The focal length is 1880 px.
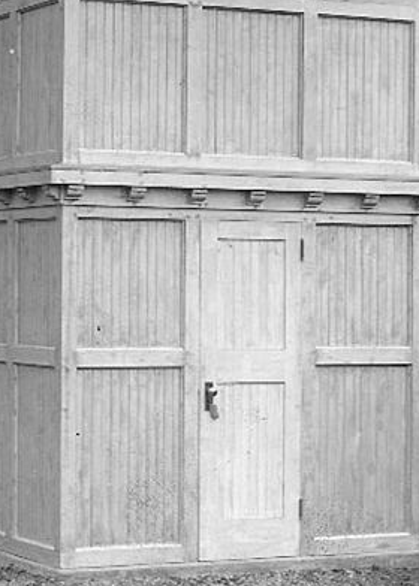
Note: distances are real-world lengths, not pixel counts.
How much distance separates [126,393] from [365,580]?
217cm

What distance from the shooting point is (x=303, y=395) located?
13.4 meters

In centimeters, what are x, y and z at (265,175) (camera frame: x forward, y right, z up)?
(1311, 39, 82)

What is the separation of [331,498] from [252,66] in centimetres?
315

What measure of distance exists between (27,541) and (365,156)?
366 centimetres

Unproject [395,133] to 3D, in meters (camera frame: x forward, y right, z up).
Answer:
(13.76, 1.37, 1.17)

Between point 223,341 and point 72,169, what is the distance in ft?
5.51

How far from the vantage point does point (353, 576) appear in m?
13.4

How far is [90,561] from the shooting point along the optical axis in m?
12.7

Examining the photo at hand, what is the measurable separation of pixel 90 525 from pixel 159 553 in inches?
21.2

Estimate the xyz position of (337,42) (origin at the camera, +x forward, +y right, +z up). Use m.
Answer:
(13.48, 0.92, 1.81)

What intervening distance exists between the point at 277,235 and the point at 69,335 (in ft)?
5.64

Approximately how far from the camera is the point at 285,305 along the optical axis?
1332cm

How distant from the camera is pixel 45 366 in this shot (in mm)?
12869

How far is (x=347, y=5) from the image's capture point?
13.5 meters

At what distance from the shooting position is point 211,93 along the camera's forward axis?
13.0 meters

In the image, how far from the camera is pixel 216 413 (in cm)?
1305

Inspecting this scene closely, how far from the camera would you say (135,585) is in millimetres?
12645
